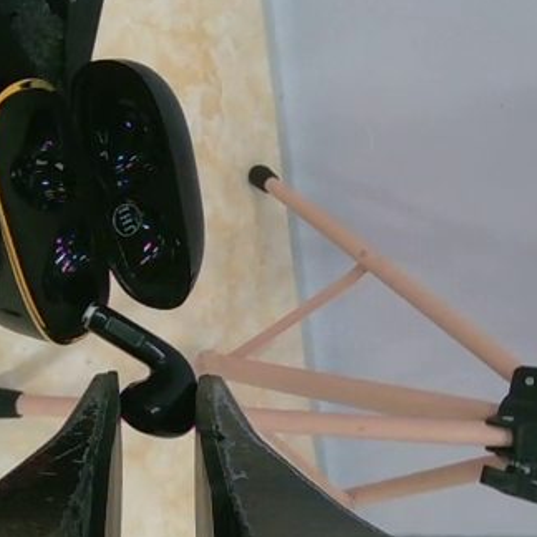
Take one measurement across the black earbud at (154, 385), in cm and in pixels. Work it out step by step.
Actual span ≈ 2.6 cm
Edge pixels: (127, 316), (174, 436)
Apparent span = √((174 − 127)² + (436 − 316)²) = 129 px
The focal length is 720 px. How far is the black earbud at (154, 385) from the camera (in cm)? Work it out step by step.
Depth = focal length × actual span / apparent span = 720 × 2.6 / 129 = 14.5 cm
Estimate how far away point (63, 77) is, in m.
0.137
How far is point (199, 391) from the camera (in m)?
0.126
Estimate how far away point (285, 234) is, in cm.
67.2
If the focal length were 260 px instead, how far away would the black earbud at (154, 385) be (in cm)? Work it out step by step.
Depth = focal length × actual span / apparent span = 260 × 2.6 / 129 = 5.2 cm
